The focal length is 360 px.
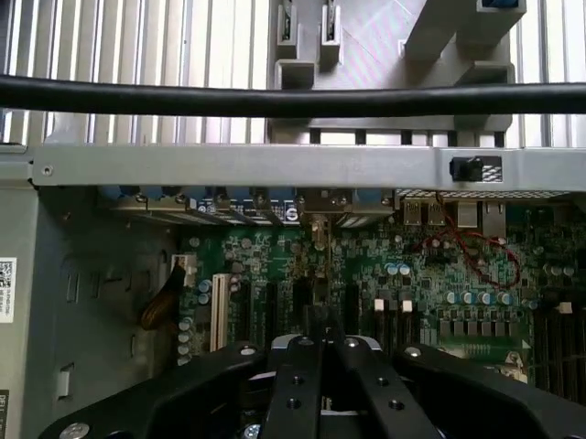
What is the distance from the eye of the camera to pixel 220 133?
0.314 metres

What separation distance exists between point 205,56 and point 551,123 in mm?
310

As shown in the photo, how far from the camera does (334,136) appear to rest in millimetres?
313

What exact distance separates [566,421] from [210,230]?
252 millimetres

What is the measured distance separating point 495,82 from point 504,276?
0.154 m

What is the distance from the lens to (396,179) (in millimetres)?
135

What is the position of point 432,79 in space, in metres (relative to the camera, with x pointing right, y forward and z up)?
(0.121, 0.308, 0.125)

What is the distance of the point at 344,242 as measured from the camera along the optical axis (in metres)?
0.285

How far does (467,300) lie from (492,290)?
0.91 inches

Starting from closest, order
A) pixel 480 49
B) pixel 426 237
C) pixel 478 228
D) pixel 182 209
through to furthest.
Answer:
pixel 182 209 → pixel 478 228 → pixel 426 237 → pixel 480 49

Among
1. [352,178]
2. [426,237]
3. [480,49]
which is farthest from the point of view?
[480,49]

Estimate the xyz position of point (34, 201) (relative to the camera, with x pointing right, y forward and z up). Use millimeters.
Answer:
(-103, 143, 9)

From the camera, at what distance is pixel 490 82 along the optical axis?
11.25 inches

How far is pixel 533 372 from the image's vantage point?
269 millimetres

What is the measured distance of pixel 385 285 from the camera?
280 mm

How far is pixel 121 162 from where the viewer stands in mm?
138

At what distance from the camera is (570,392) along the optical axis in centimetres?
26.7

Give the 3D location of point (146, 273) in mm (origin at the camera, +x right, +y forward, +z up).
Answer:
(-100, 248, -34)

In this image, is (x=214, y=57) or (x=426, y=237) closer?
(x=426, y=237)

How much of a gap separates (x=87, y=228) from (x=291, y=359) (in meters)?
0.129

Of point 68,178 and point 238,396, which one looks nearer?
point 238,396

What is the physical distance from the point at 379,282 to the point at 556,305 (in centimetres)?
13.3

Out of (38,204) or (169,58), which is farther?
(169,58)
